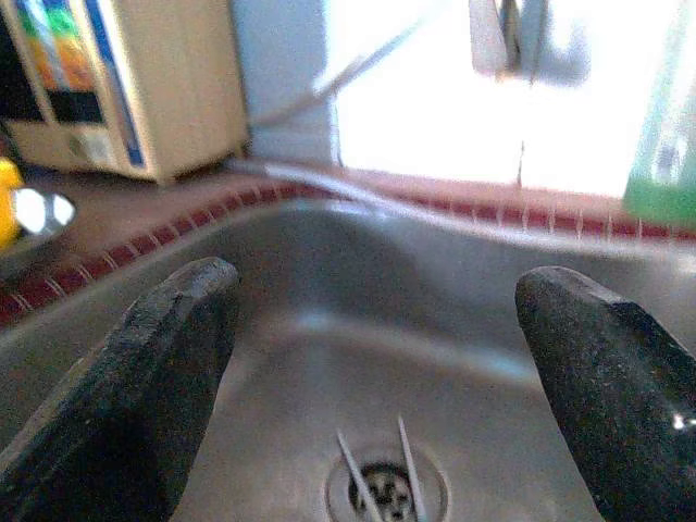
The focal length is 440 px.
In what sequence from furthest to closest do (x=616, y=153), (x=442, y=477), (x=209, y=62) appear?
(x=209, y=62) > (x=616, y=153) > (x=442, y=477)

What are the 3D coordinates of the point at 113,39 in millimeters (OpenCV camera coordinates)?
(-181, -168, 341)

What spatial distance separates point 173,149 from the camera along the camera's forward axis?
1.304 ft

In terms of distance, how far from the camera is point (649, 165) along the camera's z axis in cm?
30.2

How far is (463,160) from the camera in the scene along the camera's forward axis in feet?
1.352

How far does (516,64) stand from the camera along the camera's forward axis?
0.354m

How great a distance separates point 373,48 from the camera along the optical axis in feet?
1.338

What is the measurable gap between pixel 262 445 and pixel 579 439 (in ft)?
1.014

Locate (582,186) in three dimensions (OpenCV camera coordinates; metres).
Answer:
(0.205, -0.059, 0.373)

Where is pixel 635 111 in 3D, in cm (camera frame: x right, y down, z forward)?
(22.7, -11.1, 33.6)

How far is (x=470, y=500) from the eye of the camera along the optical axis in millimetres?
294

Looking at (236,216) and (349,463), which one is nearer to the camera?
(349,463)

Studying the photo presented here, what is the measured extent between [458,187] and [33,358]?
1.130ft

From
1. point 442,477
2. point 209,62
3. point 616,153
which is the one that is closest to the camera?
point 442,477

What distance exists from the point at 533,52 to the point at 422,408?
30.6 cm

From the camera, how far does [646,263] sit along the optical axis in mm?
281

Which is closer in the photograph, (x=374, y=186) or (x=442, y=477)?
(x=442, y=477)

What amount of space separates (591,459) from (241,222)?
35.3 centimetres

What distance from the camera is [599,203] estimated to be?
349 millimetres

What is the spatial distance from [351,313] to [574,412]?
1.157 feet

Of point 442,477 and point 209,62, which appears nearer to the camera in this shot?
point 442,477

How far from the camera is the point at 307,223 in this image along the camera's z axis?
405mm

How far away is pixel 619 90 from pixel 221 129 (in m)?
0.360
